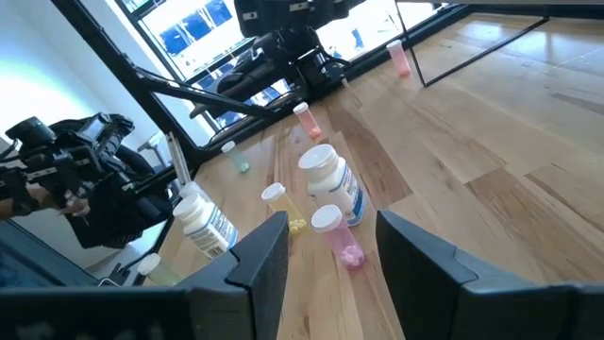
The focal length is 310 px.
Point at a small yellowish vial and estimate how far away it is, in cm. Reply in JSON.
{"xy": [276, 197], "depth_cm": 33.5}
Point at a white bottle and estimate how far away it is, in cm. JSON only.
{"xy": [334, 189], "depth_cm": 28.9}
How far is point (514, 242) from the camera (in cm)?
22.7
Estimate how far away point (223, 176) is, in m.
0.637
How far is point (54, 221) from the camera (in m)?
1.871
